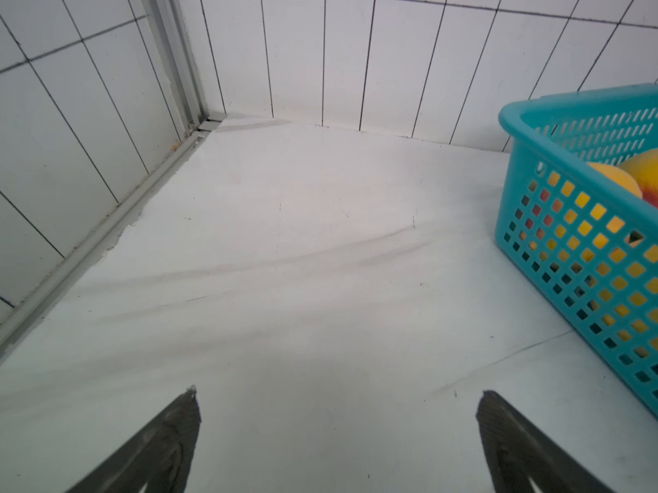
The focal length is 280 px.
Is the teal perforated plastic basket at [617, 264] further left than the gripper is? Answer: No.
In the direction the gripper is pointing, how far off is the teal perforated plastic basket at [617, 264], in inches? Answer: 3.3 in.
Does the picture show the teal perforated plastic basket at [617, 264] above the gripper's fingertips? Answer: Yes.
